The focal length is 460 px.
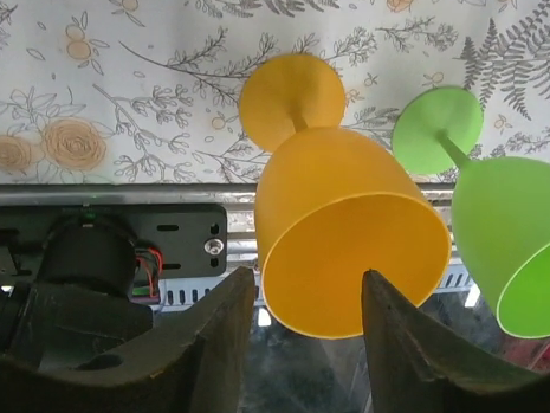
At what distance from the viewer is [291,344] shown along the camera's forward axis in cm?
49.0

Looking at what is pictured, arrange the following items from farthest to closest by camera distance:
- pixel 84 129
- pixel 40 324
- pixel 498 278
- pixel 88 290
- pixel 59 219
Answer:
1. pixel 59 219
2. pixel 84 129
3. pixel 88 290
4. pixel 40 324
5. pixel 498 278

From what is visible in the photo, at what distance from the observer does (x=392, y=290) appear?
116mm

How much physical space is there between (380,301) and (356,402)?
1.731 ft

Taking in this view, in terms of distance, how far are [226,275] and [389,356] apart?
12.48 inches

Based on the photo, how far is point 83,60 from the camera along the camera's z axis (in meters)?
0.29

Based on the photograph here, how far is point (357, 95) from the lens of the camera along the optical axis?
0.33m

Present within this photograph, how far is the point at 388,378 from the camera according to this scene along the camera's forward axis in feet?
0.32

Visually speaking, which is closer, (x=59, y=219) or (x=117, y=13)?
(x=117, y=13)

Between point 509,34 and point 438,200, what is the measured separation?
143 mm

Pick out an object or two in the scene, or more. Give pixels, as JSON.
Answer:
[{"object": "orange wine glass", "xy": [334, 212]}, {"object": "green wine glass", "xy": [542, 237]}]

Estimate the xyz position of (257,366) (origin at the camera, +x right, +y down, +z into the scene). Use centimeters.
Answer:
(-1.9, 17.5, 50.2)

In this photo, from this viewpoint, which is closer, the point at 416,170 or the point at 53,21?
the point at 53,21

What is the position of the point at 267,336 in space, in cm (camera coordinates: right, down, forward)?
(-0.7, 13.5, 47.6)

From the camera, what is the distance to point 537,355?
0.55 m

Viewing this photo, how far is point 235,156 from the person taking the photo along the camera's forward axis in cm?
34.1

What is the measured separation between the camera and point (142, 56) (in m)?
0.29

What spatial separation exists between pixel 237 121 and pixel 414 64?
0.427ft
